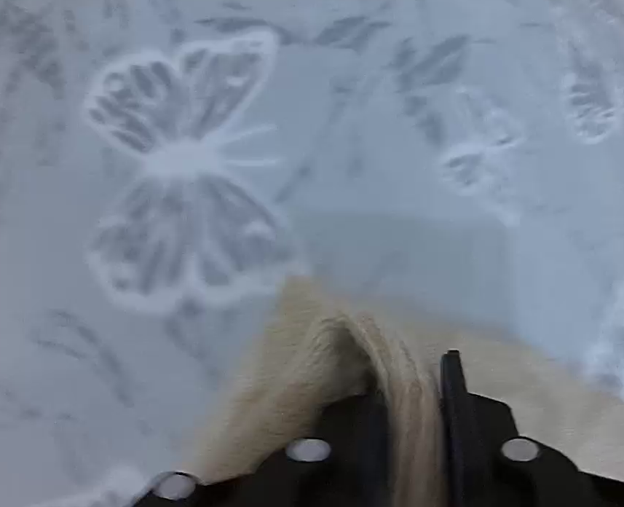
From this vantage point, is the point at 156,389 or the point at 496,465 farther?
the point at 156,389

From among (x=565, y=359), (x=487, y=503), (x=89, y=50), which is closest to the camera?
(x=487, y=503)

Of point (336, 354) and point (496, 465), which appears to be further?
point (336, 354)

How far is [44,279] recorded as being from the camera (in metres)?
0.134

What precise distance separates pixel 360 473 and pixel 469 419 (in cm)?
2.7

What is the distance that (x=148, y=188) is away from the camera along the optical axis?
6.01 inches

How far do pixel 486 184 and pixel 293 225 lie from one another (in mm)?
100

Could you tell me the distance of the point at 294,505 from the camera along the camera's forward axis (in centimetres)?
6.4

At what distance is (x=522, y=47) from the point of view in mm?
246

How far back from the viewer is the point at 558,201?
219mm

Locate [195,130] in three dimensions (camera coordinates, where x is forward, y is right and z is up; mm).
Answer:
(163, -46, 46)

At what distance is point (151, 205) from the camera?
151 millimetres

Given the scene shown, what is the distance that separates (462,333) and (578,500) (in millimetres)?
126

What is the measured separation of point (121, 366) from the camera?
0.446 feet

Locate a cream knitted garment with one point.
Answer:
(299, 379)

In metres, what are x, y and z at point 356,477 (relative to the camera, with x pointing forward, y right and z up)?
(0.074, 0.006, -0.040)

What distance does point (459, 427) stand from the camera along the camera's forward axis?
8.4cm
